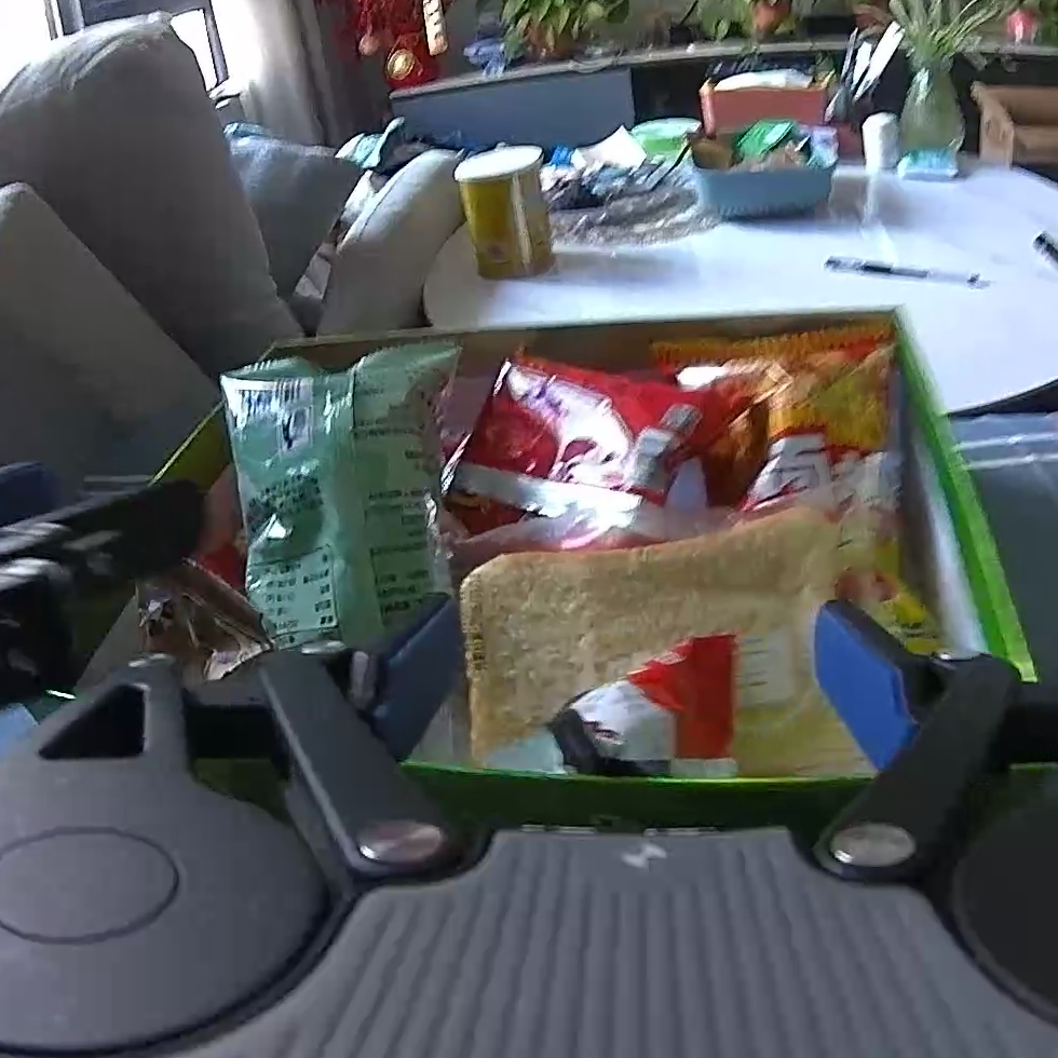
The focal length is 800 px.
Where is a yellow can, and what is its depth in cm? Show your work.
Position in the image: (500, 180)
Endpoints: (466, 216), (546, 209)
Apparent size = √((546 − 466)² + (216 − 209)²) = 80 px
Real size ≈ 7.9 cm
Distance from the camera = focal length × real size ÷ apparent size = 800 × 7.9 ÷ 80 = 79.0 cm
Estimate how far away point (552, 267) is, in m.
0.795
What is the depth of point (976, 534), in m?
0.193
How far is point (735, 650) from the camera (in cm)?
19.3
